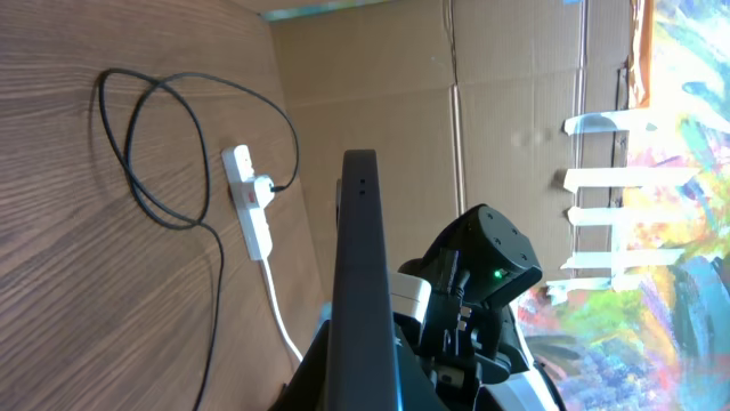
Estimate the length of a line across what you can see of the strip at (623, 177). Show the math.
Real span ≈ 32.5 cm
Endpoints: (564, 181), (693, 174)
Apparent span = √((693 - 564)² + (181 - 174)²) = 129 px
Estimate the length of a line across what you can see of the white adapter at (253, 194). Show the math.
Real span ≈ 20.4 cm
Endpoints: (239, 145), (270, 251)
Apparent span = √((270 - 239)² + (251 - 145)²) = 110 px
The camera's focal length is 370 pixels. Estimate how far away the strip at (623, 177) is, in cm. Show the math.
Distance from the camera = focal length × real span / apparent span = 370 × 32.5 / 129 = 93.2 cm
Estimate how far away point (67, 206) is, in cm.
32.4
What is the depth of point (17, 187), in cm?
28.4
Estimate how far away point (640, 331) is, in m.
1.10
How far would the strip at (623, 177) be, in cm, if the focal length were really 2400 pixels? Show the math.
Distance from the camera = focal length × real span / apparent span = 2400 × 32.5 / 129 = 604.7 cm
